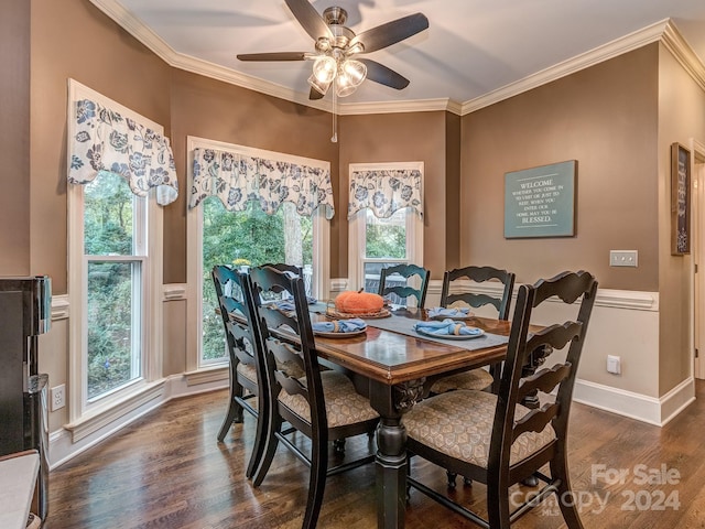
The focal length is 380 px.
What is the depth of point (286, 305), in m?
2.242
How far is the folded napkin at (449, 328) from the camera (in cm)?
162.2
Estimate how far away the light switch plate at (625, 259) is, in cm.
271.7
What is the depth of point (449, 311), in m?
2.123
